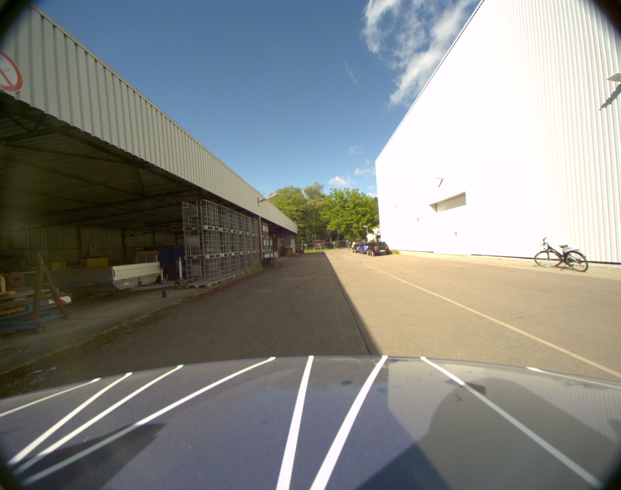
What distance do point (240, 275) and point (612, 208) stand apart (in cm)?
1486

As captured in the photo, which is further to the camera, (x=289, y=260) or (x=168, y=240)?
(x=168, y=240)

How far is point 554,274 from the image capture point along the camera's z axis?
765 centimetres

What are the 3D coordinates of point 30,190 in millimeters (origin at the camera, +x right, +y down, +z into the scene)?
(-12566, -2534, 9732)

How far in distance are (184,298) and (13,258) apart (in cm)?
1449

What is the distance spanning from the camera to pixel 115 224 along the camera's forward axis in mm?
18746

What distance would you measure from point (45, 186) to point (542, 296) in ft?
60.7

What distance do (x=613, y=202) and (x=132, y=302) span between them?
16.5 meters

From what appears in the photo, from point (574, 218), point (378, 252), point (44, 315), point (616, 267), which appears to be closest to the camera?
point (44, 315)

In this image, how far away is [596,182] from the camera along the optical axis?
25.4 feet

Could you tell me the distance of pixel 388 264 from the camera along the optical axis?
1557 cm

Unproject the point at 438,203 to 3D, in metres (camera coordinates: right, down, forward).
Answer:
(11.15, -3.84, 19.11)

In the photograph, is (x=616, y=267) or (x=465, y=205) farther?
(x=465, y=205)

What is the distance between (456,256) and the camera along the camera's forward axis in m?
15.8

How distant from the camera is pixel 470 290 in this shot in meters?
6.68

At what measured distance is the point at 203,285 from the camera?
9.29 m

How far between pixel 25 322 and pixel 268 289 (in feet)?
19.5

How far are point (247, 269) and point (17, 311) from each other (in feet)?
30.0

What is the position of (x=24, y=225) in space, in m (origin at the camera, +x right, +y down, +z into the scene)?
(-18.29, -1.38, 13.89)

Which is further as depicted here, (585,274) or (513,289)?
(585,274)

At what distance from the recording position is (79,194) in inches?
436

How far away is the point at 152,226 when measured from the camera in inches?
808

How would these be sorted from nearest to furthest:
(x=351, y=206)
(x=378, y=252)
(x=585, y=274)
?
(x=585, y=274)
(x=378, y=252)
(x=351, y=206)
